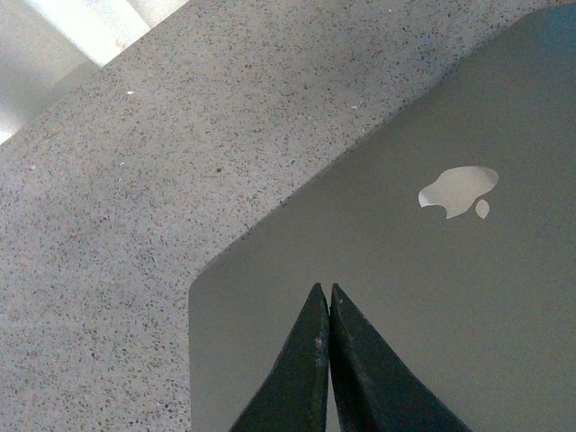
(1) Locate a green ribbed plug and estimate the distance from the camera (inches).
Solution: No green ribbed plug in view, so I can't say.
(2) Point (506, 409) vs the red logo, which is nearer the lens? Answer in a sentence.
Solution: The camera can't see the red logo from here.
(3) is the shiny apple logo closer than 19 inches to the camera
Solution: yes
